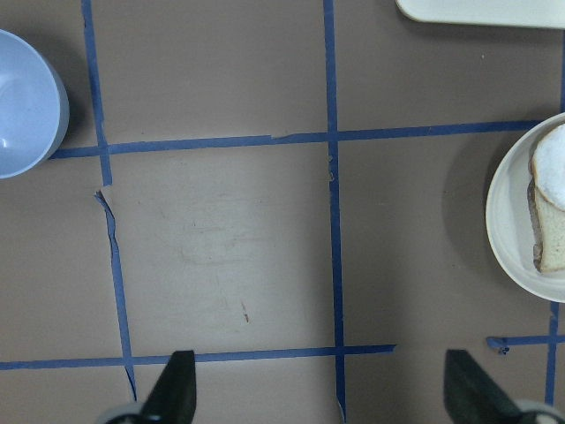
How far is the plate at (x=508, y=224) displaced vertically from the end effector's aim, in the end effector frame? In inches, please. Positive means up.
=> 0.6
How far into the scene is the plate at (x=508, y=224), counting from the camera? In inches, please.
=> 17.0
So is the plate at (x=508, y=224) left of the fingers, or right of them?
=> right
